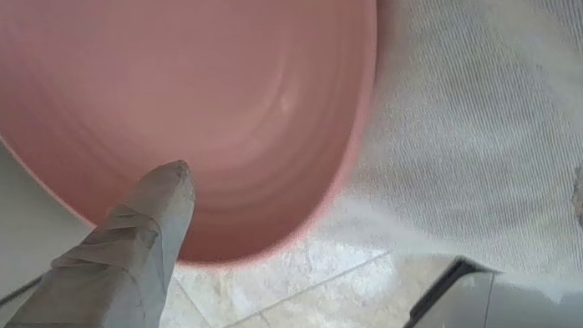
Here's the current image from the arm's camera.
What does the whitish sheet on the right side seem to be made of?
It seems to be made of fabric.
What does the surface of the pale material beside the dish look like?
It has fine, thin ribbed lines running across it.
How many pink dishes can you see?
Just one.
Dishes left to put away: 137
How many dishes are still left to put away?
137 dishes
Where along the depth axis is the plate located at column 142, row 32, counting from the camera? Report lengths in centimeters. Answer in a sentence.
The estimated depth of the plate located at column 142, row 32 from the camera is 21.8cm.
